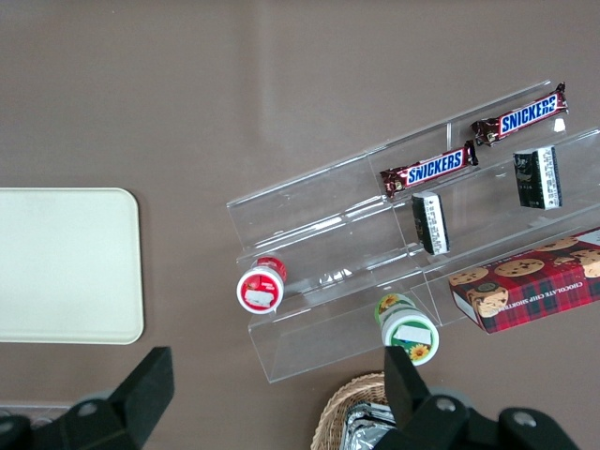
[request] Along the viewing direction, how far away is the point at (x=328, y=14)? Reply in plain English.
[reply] About 54.5 cm.
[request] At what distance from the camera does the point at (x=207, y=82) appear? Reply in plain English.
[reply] It's roughly 56.4 cm from the lens.
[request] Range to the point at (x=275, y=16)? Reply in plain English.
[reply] 54.8 cm, roughly.
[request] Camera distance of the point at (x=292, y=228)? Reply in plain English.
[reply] Around 58.1 cm.
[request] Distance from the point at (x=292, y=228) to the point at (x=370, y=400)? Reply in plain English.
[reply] Straight line: 31.2 cm.
